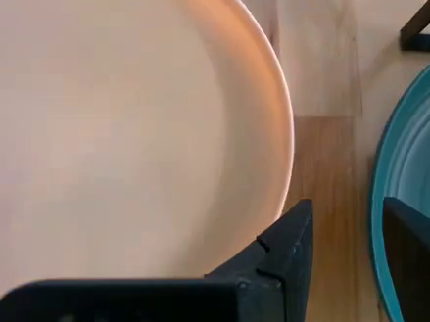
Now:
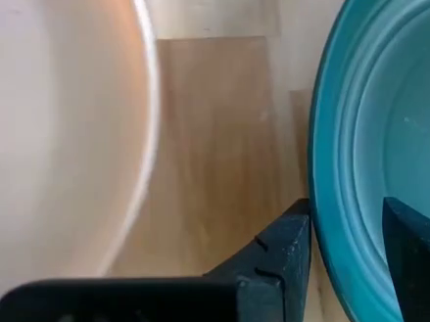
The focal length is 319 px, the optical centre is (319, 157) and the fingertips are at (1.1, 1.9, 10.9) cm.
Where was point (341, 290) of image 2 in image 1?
[386, 304]
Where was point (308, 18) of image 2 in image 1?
[381, 105]
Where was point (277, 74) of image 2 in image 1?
[358, 143]
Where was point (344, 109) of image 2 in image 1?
[393, 165]
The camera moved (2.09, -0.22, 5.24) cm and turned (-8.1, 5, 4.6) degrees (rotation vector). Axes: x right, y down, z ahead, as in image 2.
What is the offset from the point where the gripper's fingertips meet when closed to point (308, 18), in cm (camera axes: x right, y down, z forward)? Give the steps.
Same point in image 1: (381, 105)
Lens distortion: small
Corrected for the turn = (381, 105) rotated by (8.1, -5, -4.6) degrees = (348, 54)
Parallax in x = 348 − 308 = 40 px
Pixels from centre = 348 − 319 = 29 px
Depth = (focal length × move right − pixels from centre × move ahead) / parallax = (319 × 2.09 − 29 × 5.24) / 40 = (666.71 − 151.96) / 40 = 514.75 / 40 = 12.9 cm
Right of the camera = (x − centre x) × depth / focal length = (308 − 319) × 12.9 / 319 = -0.4 cm
Down from the camera = (y − centre y) × depth / focal length = (18 − 157) × 12.9 / 319 = -5.6 cm
Offset = (right, down, depth) − fingertips = (-0.4, -5.6, 12.9) − (1.1, 1.9, 10.9) = (-1.5, -7.5, 2.0) cm
Between the fingers? no
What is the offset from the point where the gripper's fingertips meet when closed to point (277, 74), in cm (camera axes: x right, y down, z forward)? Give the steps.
Same point in image 1: (358, 143)
Lens distortion: small
Corrected for the turn = (358, 143) rotated by (8.1, -5, -4.6) degrees = (327, 95)
Parallax in x = 327 − 277 = 50 px
Pixels from centre = 327 − 319 = 8 px
Depth = (focal length × move right − pixels from centre × move ahead) / parallax = (319 × 2.09 − 8 × 5.24) / 50 = (666.71 − 41.92) / 50 = 624.79 / 50 = 12.5 cm
Right of the camera = (x − centre x) × depth / focal length = (277 − 319) × 12.5 / 319 = -1.6 cm
Down from the camera = (y − centre y) × depth / focal length = (74 − 157) × 12.5 / 319 = -3.3 cm
Offset = (right, down, depth) − fingertips = (-1.6, -3.3, 12.5) − (1.1, 1.9, 10.9) = (-2.7, -5.2, 1.6) cm
Between the fingers? no
